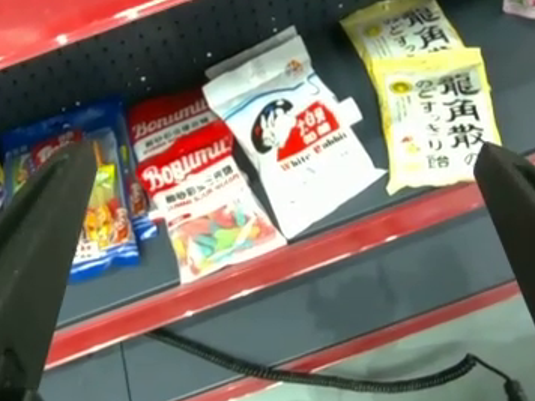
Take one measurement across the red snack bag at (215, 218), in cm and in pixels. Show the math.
Real size ~ 16.9 cm
Edge pixels: (180, 137), (234, 263)
Apparent size = sqrt((234 - 180)**2 + (263 - 137)**2) = 137 px
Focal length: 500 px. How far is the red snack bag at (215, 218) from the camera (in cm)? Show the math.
Distance = focal length * real size / apparent size = 500 * 16.9 / 137 = 61.7 cm
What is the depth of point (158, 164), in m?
0.60
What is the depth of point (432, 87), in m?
0.61
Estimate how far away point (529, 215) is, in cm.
10.5
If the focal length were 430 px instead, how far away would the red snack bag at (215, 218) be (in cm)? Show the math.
Distance = focal length * real size / apparent size = 430 * 16.9 / 137 = 53.0 cm
